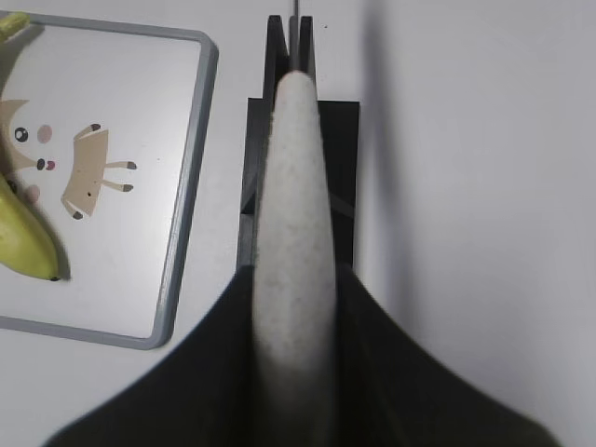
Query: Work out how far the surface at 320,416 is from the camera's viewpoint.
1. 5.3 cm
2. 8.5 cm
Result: 2
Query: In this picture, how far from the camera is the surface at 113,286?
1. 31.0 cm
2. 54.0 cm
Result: 1
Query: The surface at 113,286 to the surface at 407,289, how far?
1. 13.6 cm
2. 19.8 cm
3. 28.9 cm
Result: 2
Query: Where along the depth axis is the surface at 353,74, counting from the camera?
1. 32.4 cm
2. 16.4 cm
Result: 1
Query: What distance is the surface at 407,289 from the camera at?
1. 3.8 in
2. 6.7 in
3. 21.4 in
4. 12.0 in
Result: 4
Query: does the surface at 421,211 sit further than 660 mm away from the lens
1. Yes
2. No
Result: 2
